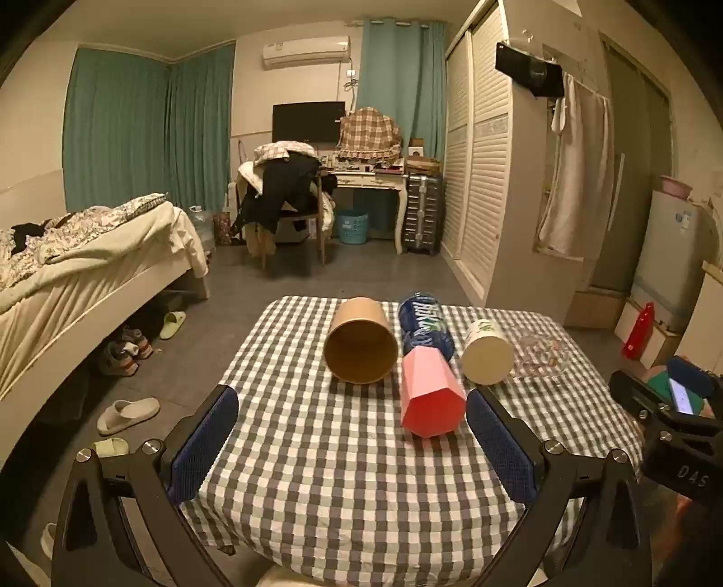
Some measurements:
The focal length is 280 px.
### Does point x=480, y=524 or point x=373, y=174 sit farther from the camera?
Point x=373, y=174

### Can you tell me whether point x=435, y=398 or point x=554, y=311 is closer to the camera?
Point x=435, y=398

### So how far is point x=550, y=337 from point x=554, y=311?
123.2 cm

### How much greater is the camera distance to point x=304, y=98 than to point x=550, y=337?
173.3 cm

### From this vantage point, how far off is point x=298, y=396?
30.8 cm

